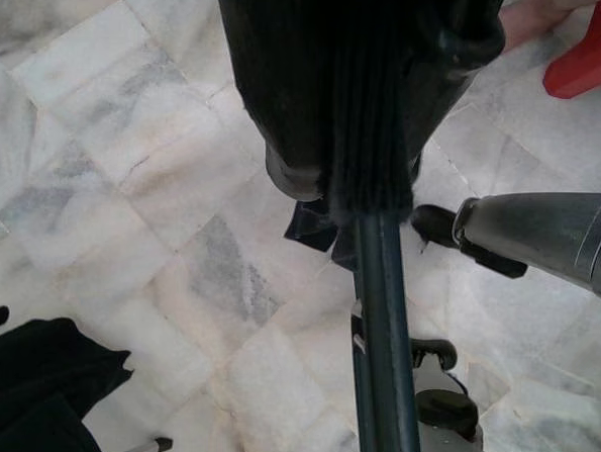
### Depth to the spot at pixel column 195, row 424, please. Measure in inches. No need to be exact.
The camera is 35 inches from the spot at pixel column 195, row 424.

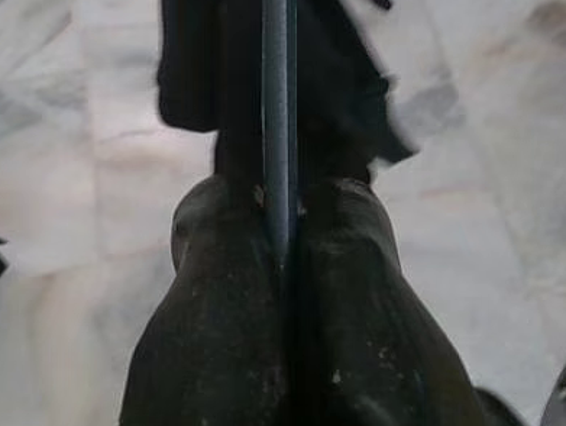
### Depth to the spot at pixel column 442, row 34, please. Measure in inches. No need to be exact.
The camera is 39 inches from the spot at pixel column 442, row 34.

